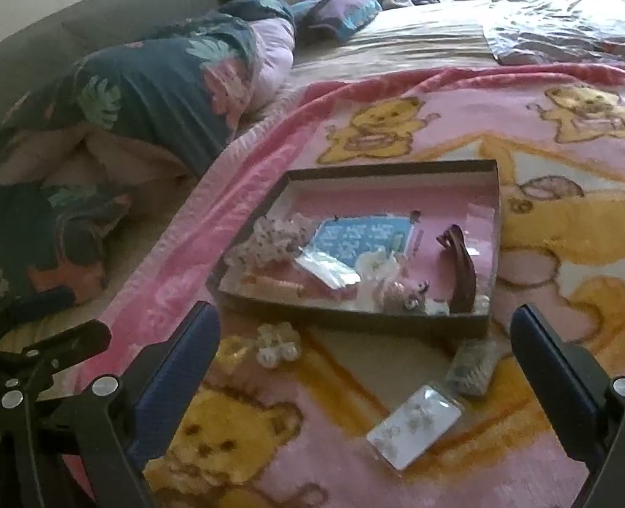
the spot at pixel (229,282) compared to the spot at pixel (96,161), nearer: The spot at pixel (229,282).
the spot at pixel (546,135) to the spot at pixel (229,282) dist: 48.7 centimeters.
the spot at pixel (485,402) camera depth: 25.1 centimeters.
farther of the spot at pixel (546,135) and the spot at pixel (99,385): The spot at pixel (546,135).
3D dist the spot at pixel (485,402) to the spot at pixel (267,218): 35.4 centimeters.
range to the spot at pixel (267,218): 50.2 centimeters.
depth at the spot at pixel (176,276): 52.0 centimeters.
